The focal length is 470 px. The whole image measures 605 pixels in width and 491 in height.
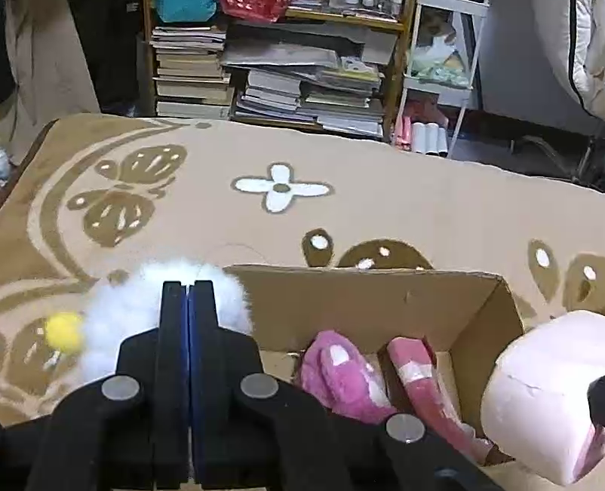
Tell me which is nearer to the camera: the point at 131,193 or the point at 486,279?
the point at 486,279

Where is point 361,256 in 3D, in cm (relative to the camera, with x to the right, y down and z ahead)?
(6.3, 1.2, 49.1)

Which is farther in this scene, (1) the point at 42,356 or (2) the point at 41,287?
(2) the point at 41,287

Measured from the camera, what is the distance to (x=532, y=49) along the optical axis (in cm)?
135.9

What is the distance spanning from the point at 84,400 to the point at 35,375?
336mm

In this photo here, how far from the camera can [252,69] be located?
118.4 cm

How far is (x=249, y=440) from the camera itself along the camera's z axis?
0.07 metres

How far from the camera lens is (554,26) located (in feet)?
2.81

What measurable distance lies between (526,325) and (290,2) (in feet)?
3.00

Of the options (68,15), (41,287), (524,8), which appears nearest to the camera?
(41,287)

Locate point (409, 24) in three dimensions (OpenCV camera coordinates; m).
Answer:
(0.297, -0.539, 1.071)

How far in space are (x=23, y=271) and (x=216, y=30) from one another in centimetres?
87.6

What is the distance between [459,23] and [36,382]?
58.14 inches

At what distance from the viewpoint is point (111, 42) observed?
1.07 m

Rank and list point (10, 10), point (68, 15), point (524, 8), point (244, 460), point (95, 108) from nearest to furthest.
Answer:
point (244, 460), point (10, 10), point (68, 15), point (95, 108), point (524, 8)

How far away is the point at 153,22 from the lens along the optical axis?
1.04 meters

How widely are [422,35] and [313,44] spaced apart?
312 mm

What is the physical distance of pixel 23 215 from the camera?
47.5 cm

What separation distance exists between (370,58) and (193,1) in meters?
0.52

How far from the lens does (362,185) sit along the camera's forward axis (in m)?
0.58

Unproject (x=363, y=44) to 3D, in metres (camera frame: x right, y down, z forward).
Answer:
(0.189, -0.545, 1.207)

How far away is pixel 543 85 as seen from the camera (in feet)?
4.77

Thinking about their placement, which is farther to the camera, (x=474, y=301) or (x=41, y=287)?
(x=41, y=287)
